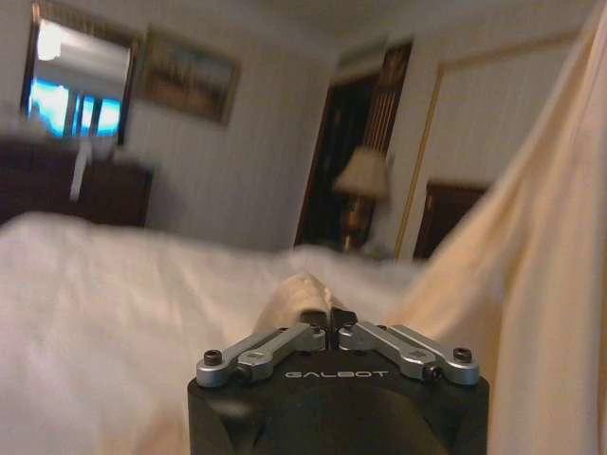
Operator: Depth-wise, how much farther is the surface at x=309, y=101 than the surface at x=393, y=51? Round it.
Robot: ~0.9 m
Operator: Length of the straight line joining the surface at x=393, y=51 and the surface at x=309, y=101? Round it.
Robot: ~1.1 m
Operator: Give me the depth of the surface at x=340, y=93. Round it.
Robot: ~3.8 m
